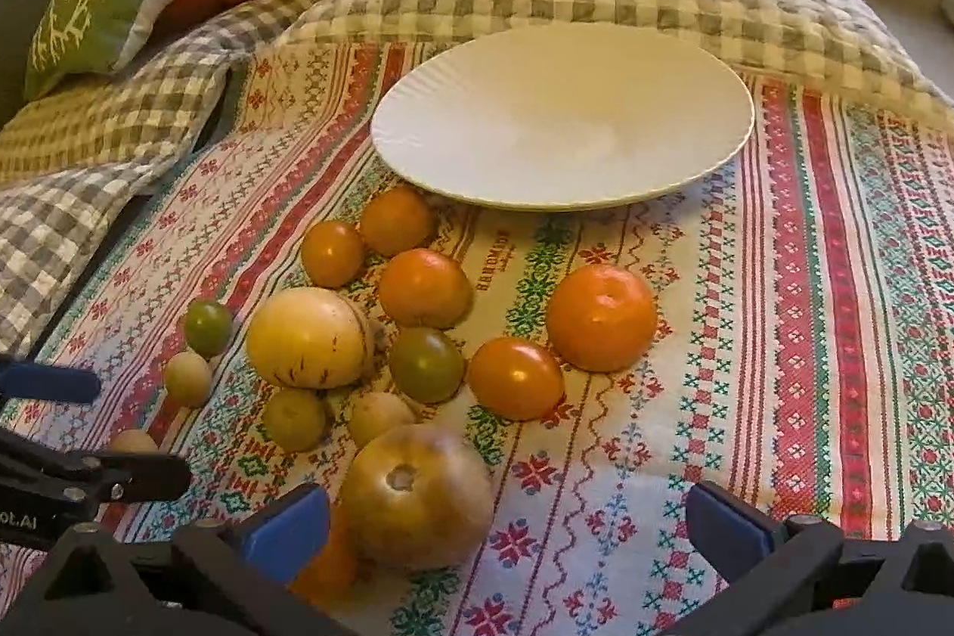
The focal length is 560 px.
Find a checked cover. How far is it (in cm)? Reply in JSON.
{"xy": [96, 130], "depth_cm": 40.3}
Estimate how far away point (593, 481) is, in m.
0.203
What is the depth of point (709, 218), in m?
0.279
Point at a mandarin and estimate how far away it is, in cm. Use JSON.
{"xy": [602, 318], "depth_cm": 20.9}
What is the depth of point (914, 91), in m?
0.301
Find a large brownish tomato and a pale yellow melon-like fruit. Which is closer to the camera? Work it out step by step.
Large brownish tomato: at (417, 497), depth ≈ 16.9 cm
Pale yellow melon-like fruit: at (307, 339), depth ≈ 21.0 cm
Compare the depths: 16.9 < 21.0
Answer: large brownish tomato
